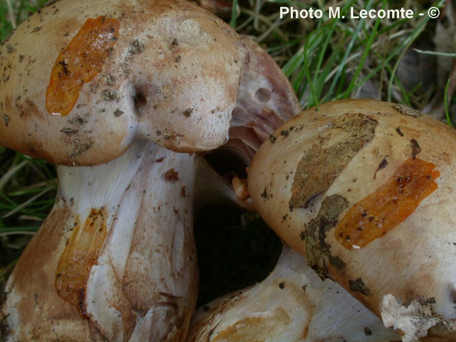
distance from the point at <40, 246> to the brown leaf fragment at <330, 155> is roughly 3.4 in
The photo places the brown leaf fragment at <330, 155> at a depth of 6.6 in.
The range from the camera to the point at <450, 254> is 6.1 in.
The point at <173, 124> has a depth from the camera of 6.9 in.
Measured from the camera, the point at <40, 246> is 7.7 in away.
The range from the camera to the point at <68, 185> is 7.9 in.
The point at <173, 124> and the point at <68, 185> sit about 1.7 in from each other.
